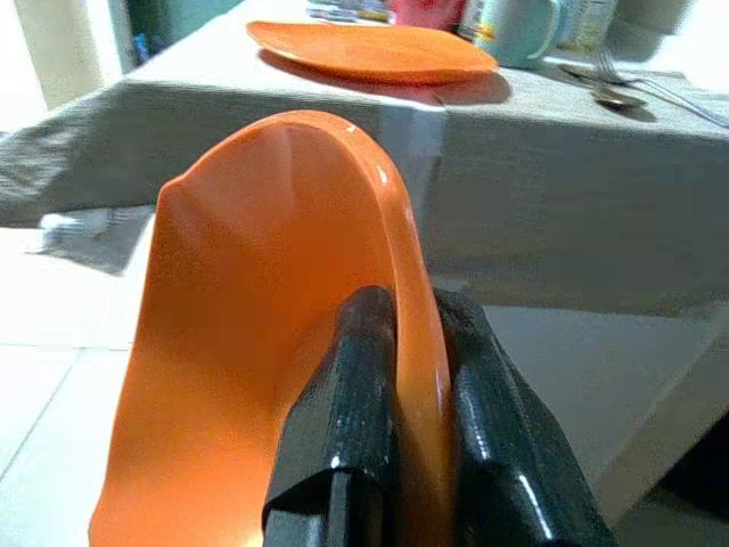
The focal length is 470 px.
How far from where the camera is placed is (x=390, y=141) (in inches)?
12.47

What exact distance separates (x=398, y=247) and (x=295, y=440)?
0.03m

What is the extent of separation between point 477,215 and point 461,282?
7.4 cm

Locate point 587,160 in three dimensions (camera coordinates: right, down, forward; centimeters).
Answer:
(16.0, -8.3, 33.6)

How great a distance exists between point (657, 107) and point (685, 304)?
0.643ft

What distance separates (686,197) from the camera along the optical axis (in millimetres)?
363

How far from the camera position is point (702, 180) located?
35.4 centimetres

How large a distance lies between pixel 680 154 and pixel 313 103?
0.27 m

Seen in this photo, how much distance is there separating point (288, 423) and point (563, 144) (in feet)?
1.06

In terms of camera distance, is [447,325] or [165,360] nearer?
[447,325]

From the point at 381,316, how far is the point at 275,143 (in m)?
0.07

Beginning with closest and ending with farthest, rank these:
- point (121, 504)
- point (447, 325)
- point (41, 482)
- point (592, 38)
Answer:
1. point (447, 325)
2. point (121, 504)
3. point (592, 38)
4. point (41, 482)

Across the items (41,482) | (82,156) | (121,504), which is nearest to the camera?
(121,504)

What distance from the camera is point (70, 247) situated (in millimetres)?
310

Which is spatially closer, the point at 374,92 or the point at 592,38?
the point at 374,92

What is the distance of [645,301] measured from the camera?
44.9 cm

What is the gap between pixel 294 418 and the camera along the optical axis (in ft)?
0.20

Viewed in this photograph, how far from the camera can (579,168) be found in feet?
1.11

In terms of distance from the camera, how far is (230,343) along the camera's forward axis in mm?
184

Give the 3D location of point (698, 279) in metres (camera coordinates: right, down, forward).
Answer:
(0.310, 0.004, 0.430)

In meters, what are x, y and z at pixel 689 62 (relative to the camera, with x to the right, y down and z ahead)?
(0.373, -0.246, 0.531)

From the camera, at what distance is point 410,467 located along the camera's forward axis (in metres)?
0.06
